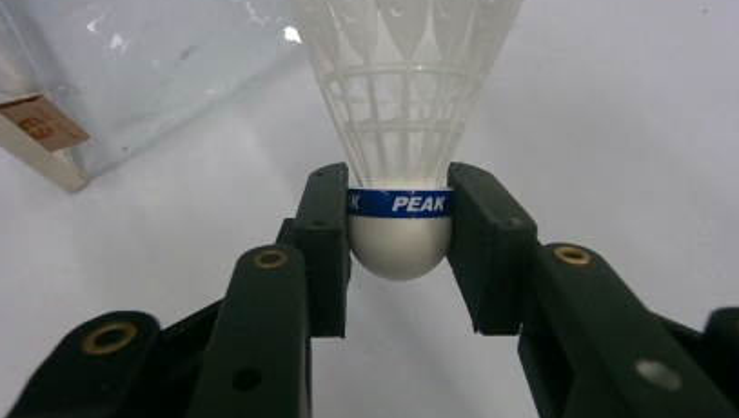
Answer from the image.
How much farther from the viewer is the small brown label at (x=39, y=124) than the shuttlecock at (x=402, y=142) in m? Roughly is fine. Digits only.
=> 0.08
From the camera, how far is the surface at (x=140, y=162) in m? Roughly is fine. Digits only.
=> 0.21
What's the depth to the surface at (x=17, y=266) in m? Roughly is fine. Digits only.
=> 0.20
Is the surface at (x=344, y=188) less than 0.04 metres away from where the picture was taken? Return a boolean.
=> false
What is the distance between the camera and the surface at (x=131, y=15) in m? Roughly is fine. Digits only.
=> 0.23
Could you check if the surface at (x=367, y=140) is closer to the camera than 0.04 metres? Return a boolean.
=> false
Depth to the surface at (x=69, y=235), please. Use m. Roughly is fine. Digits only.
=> 0.20
